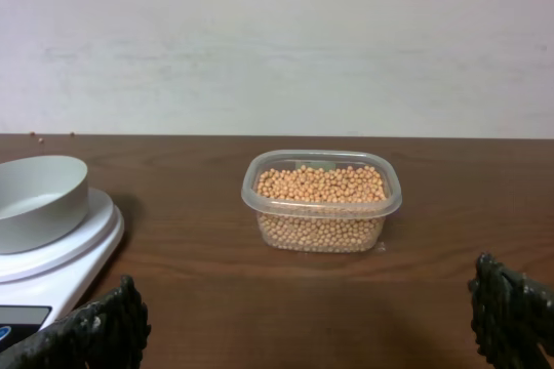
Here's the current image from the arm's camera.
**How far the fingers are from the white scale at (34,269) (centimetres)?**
30.2 centimetres away.

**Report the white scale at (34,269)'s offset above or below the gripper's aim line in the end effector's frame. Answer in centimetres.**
You'd move 11.7 centimetres down.

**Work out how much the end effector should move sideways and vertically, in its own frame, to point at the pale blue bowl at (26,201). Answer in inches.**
Go 11.6 inches left and 3.7 inches down.

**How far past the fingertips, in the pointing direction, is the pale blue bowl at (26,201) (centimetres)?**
About 24.2 centimetres, forward only.

